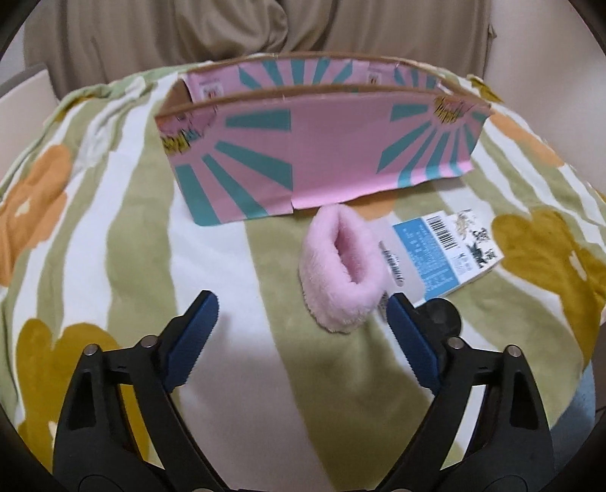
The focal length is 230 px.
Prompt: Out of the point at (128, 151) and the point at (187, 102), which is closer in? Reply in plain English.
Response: In this photo, of the point at (128, 151) and the point at (187, 102), the one closer to the camera is the point at (187, 102).

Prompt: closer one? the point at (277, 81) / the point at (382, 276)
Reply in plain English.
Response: Of the point at (277, 81) and the point at (382, 276), nearest the camera position is the point at (382, 276).

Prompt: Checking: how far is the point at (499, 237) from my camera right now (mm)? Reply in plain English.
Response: The point at (499, 237) sits 192 millimetres from the camera.

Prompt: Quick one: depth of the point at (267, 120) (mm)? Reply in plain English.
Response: The distance from the camera to the point at (267, 120) is 130 millimetres.

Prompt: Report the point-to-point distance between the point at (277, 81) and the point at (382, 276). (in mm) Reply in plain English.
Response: In the real scene, the point at (277, 81) and the point at (382, 276) are separated by 261 millimetres, point to point.

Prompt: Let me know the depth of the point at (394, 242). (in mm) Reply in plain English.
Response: The depth of the point at (394, 242) is 159 millimetres.

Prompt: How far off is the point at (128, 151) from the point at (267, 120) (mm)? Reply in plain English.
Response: The segment joining the point at (267, 120) and the point at (128, 151) has a length of 296 millimetres.

